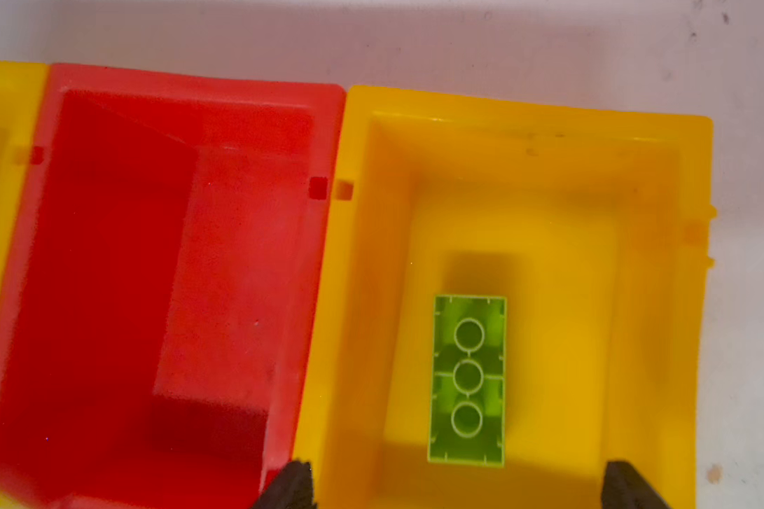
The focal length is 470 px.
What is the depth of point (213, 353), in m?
0.235
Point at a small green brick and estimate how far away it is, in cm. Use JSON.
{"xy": [465, 380], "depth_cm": 19.7}
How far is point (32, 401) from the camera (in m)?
0.177
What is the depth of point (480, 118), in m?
0.154
